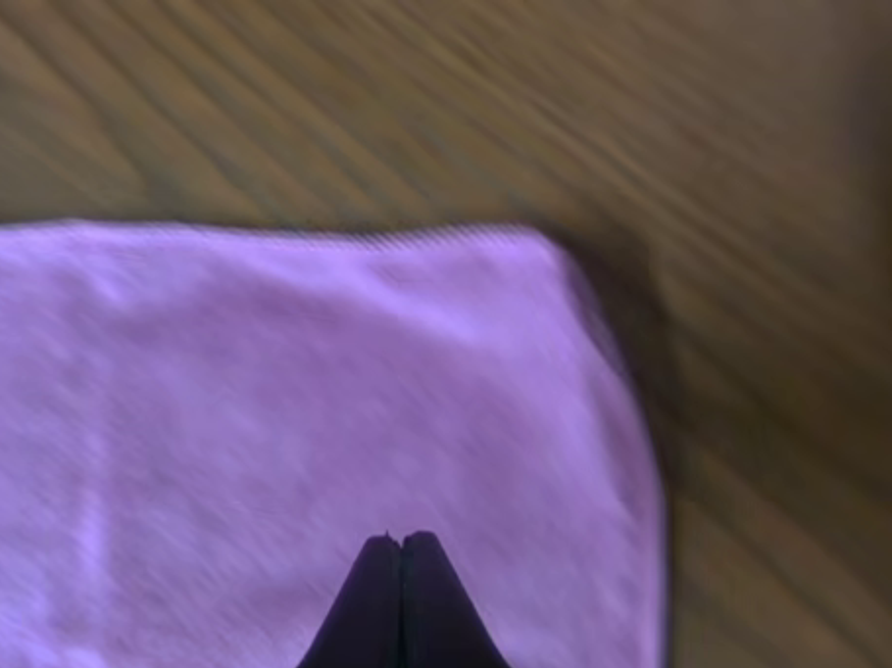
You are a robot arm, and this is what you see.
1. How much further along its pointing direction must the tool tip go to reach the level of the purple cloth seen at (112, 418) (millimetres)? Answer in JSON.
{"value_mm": 101}
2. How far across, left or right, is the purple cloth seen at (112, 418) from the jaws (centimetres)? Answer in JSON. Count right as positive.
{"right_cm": -9}
